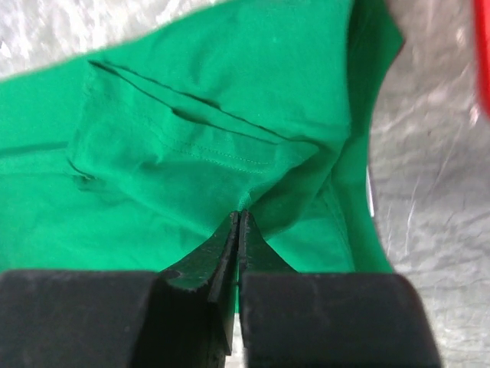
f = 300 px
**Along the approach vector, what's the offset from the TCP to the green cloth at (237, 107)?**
3.2 in

